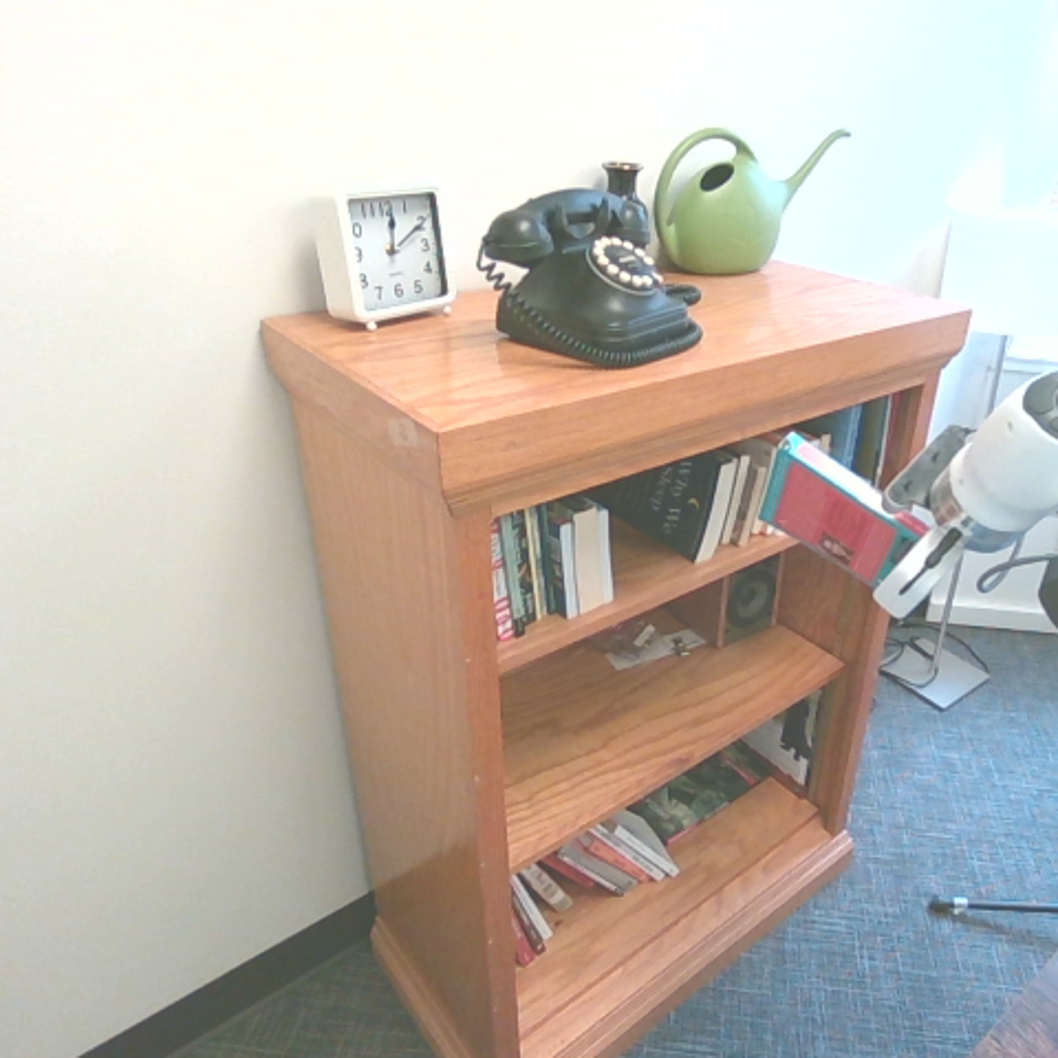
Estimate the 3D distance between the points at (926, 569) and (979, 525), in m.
0.06
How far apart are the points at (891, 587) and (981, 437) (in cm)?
16.6
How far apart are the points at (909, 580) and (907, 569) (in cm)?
1.7
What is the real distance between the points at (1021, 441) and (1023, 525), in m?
0.11
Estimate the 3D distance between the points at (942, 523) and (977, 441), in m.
0.10
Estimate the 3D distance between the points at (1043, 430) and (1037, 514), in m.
0.11
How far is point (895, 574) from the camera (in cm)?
78.0
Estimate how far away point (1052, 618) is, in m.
0.66
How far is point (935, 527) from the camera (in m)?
0.79
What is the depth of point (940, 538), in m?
0.78
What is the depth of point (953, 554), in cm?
77.6
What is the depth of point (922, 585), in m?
0.77
